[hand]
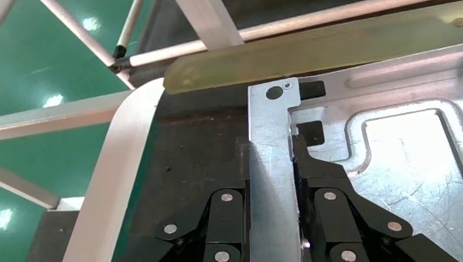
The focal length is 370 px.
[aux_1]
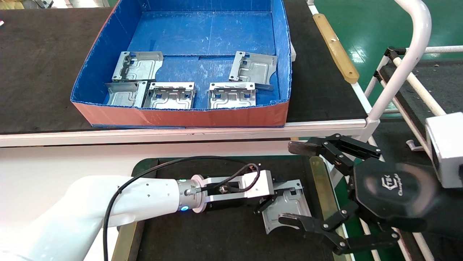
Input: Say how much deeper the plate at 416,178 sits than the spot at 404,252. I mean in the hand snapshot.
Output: 7.5 cm.
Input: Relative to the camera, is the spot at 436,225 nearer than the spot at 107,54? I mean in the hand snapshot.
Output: Yes.
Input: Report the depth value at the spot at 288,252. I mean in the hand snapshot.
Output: 12.4 cm.
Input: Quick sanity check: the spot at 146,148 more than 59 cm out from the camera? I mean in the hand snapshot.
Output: No.
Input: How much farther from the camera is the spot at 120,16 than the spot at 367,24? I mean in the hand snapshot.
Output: 109.5 cm.
